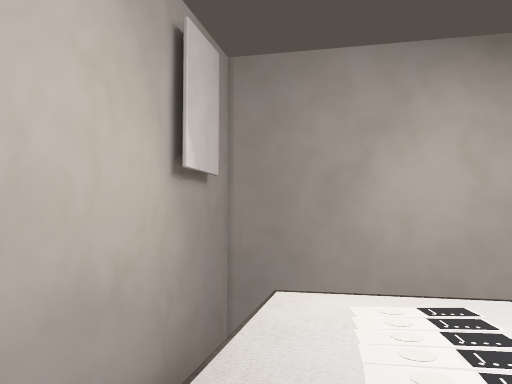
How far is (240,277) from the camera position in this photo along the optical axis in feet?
11.601

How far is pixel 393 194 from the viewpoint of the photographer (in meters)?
3.290

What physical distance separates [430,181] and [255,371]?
8.365 ft

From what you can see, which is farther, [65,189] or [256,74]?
[256,74]

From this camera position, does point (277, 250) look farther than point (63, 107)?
Yes

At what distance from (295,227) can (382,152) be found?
927 mm

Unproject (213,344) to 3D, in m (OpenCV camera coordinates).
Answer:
(-0.326, 1.171, 3.187)

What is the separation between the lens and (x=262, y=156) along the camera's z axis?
3.544 m

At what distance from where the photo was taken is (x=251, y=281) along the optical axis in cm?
351.3

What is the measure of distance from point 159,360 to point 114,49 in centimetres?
163.6

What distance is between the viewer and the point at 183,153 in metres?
2.417

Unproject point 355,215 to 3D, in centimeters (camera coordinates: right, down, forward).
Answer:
(80.2, 19.0, 334.8)

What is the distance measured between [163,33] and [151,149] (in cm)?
70.4

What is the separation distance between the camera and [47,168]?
146.5cm

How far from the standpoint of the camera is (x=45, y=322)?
1447 mm

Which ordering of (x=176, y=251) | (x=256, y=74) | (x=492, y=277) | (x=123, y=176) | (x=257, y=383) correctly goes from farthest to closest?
(x=256, y=74)
(x=492, y=277)
(x=176, y=251)
(x=123, y=176)
(x=257, y=383)

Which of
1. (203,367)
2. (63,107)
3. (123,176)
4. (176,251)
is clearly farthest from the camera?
(176,251)

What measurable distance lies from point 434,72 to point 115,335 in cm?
293.4

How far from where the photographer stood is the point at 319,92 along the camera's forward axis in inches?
136.24

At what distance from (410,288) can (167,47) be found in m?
2.479

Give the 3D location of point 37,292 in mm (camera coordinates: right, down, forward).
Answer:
(-743, 342, 1412)

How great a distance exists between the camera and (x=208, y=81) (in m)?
2.797

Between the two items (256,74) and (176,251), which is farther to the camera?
(256,74)
